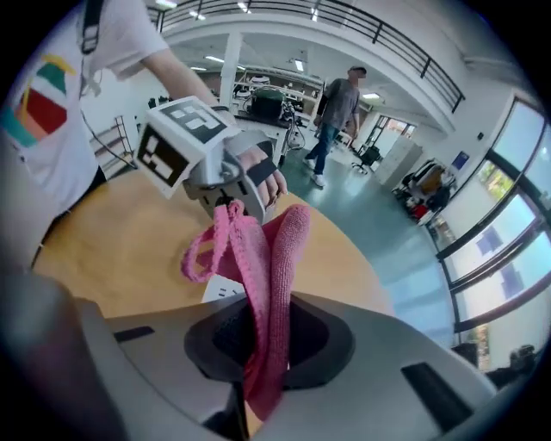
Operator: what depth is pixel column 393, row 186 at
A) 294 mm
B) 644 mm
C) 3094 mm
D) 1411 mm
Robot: C
